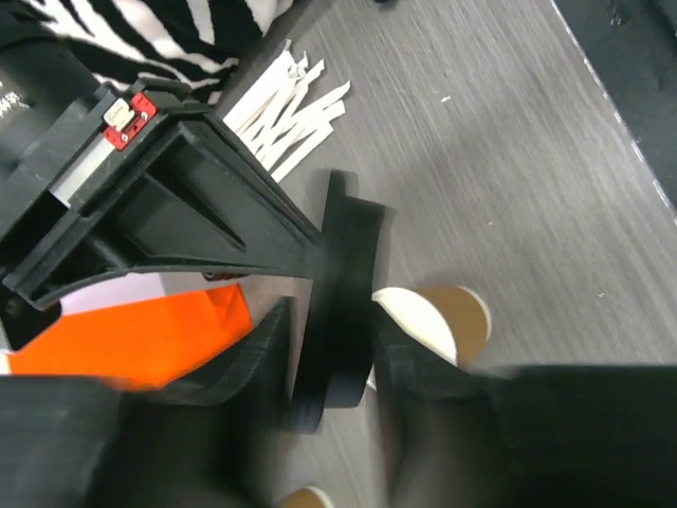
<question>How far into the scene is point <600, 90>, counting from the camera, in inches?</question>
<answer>10.8 in</answer>
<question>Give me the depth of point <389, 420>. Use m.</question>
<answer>0.075 m</answer>
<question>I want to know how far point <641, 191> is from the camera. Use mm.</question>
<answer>265 mm</answer>
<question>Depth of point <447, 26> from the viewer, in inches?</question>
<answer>13.3 in</answer>
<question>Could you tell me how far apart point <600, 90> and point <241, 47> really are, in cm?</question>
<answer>35.5 cm</answer>
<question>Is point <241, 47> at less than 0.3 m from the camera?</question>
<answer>no</answer>
